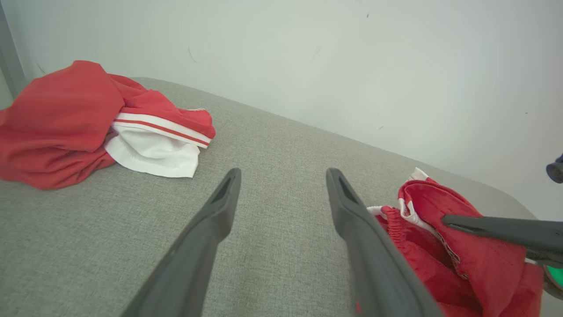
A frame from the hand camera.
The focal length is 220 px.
What's the camera depth reading for the spot at pixel <491, 71> in centimeters? No need to be exact. Say it as you would aloud.
fifty-two centimetres
What distance is the spot at pixel <301, 238> from the camera at in centimeters? No need to be exact. Say it as you would aloud.
twenty-one centimetres
The spot at pixel <259, 245> or the spot at pixel <328, 60>: which one is farther away from the camera?
the spot at pixel <328, 60>
In terms of distance to the camera, which is greater: the spot at pixel <380, 162> or the spot at pixel <269, 295>?
the spot at pixel <380, 162>
How far is the spot at pixel <223, 256> from where the picture was taken in centimeters? No need to be exact. Say it as you would aloud.
eighteen centimetres
how far is the spot at pixel <491, 71> from the spot at pixel <301, 238> in real life
Answer in centimeters. No need to be exact. Say it as you would aloud.
sixty-seven centimetres
